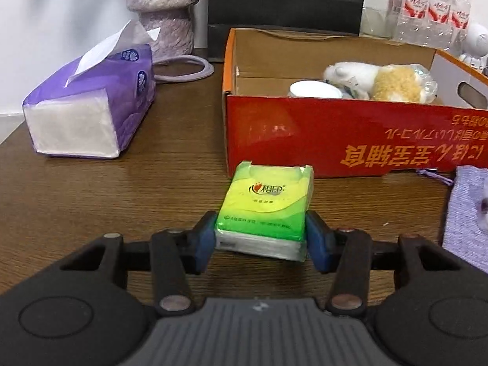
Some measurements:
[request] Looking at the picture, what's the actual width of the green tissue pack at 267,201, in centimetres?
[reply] about 4.5 centimetres
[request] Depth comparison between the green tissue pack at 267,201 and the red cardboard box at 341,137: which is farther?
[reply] the red cardboard box
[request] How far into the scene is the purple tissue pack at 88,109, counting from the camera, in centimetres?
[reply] about 20.7 centimetres
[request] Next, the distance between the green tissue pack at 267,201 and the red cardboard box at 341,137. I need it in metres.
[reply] about 0.080 metres
